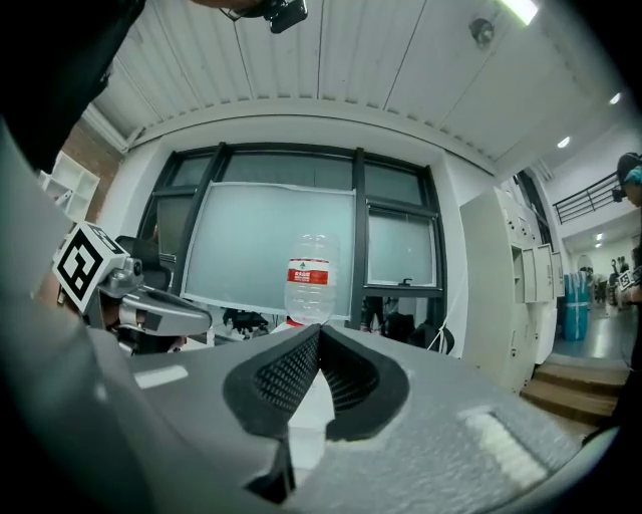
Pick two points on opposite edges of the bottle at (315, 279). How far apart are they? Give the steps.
True size ≈ 20.8 cm
Opposite edges: (287, 277), (336, 281)
Size in the image = √((336 − 287)² + (281 − 277)²) = 49 px
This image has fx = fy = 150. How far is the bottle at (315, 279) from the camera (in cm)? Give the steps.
Depth = focal length × true size / size in the image = 150 × 20.8 / 49 = 63.7 cm
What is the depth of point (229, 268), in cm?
124.8
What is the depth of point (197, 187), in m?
1.30
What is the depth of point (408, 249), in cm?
136.1
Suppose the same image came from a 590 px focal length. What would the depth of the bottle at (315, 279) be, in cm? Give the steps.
Depth = focal length × true size / size in the image = 590 × 20.8 / 49 = 250.4 cm
